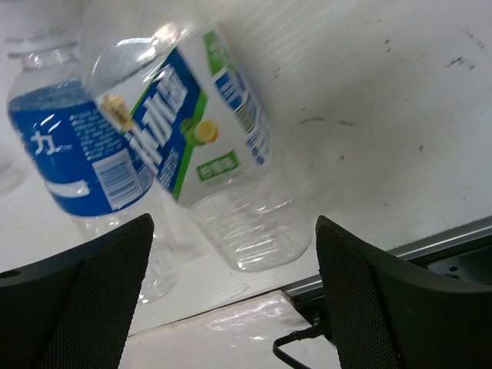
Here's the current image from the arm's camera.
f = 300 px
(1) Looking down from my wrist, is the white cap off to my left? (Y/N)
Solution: Y
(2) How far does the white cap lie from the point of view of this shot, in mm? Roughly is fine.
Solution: 140 mm
